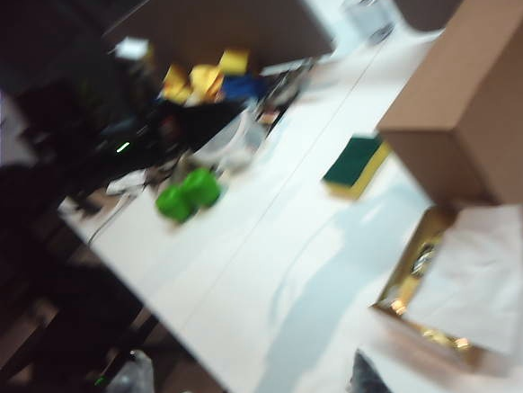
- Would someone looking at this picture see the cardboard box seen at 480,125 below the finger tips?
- no
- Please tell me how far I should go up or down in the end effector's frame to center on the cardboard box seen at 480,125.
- 47 mm down
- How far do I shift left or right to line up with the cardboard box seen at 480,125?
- 162 mm right
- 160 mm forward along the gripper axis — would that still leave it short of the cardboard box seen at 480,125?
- yes
